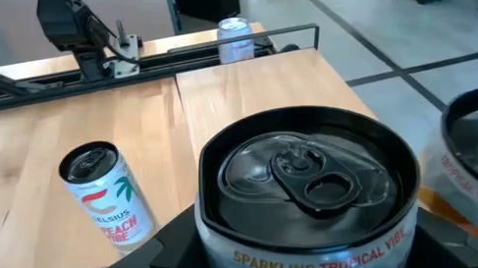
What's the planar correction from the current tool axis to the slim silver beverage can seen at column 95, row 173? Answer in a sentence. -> To center the slim silver beverage can seen at column 95, row 173 on the tool axis, the gripper moves 6.7 inches left and 2.2 inches down.
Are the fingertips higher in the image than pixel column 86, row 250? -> Yes.
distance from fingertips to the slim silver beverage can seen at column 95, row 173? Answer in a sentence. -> Right now, the slim silver beverage can seen at column 95, row 173 is 9.9 inches from the gripper tips.
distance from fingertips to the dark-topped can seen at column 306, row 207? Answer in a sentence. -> Right now, the dark-topped can seen at column 306, row 207 is 1.4 inches from the gripper tips.
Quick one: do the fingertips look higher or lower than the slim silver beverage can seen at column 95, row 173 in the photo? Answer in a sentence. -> In the photo, the fingertips appear lower than the slim silver beverage can seen at column 95, row 173.
